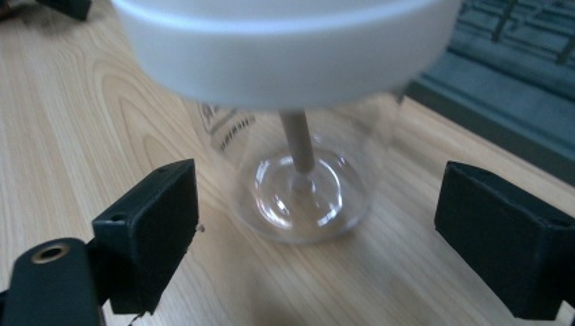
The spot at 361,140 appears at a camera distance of 6.4in.
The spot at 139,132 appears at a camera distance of 7.3in.
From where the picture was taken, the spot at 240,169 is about 5.7in away.
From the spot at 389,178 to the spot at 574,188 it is 3.3in.
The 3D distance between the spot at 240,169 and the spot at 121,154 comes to 3.2in.
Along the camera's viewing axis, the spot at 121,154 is 6.8in out.
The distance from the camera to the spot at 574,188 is 5.4in.
